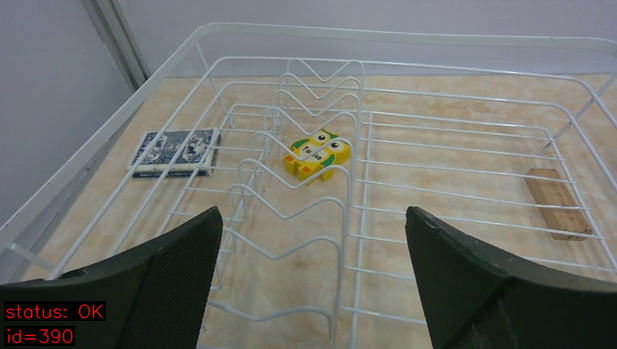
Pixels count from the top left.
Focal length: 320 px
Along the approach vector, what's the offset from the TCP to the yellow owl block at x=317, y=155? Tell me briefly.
15.1 cm in the pointing direction.
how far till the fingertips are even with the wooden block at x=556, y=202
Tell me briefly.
About 8.5 cm along the axis.
